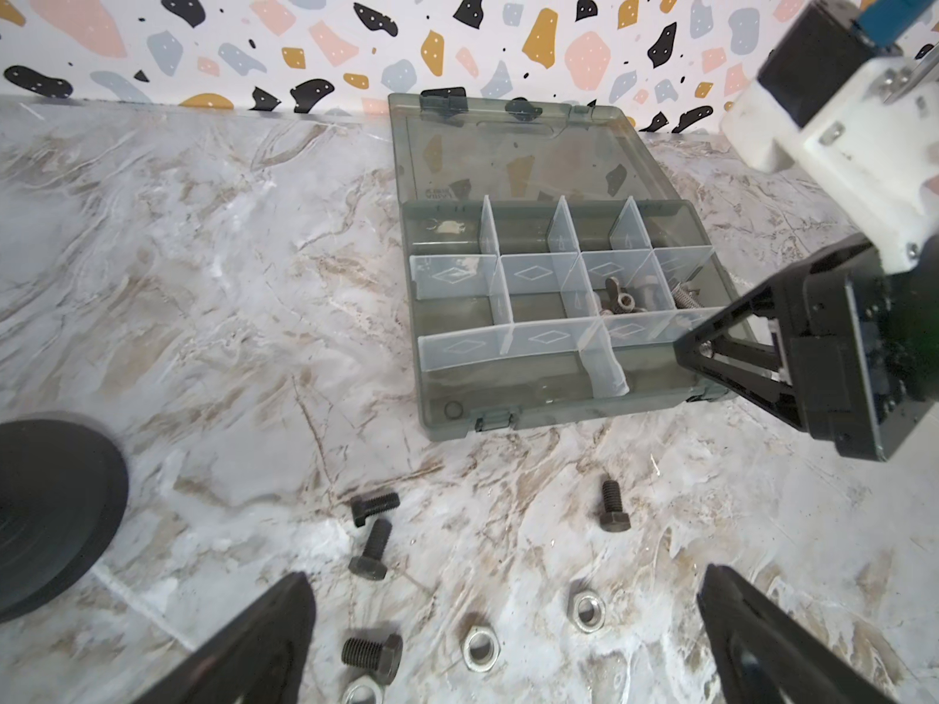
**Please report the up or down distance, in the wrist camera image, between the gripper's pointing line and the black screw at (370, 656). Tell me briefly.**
The black screw at (370, 656) is 6.6 inches down.

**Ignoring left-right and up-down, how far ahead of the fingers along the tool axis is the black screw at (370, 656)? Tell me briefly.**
About 3.0 inches along the axis.

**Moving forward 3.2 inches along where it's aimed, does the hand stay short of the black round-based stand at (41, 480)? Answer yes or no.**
yes

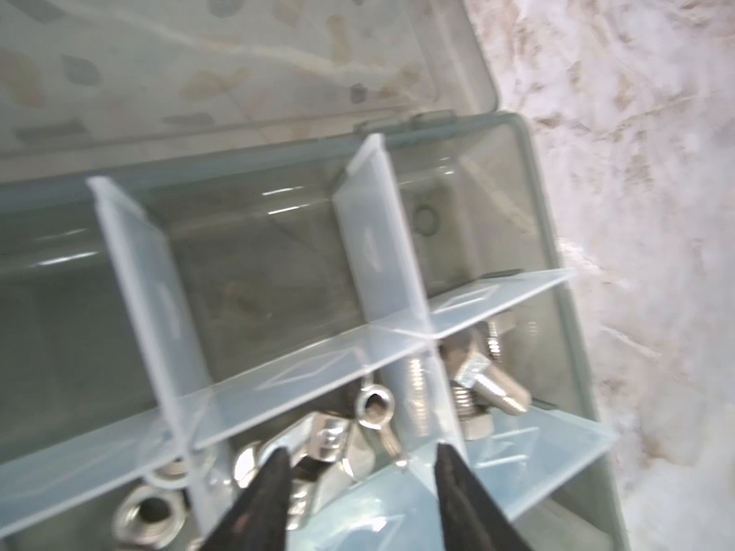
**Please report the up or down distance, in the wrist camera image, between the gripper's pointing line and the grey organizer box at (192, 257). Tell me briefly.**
The grey organizer box at (192, 257) is 1.7 inches up.

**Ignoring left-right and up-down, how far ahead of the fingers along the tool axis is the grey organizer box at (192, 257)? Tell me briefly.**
About 2.1 inches along the axis.

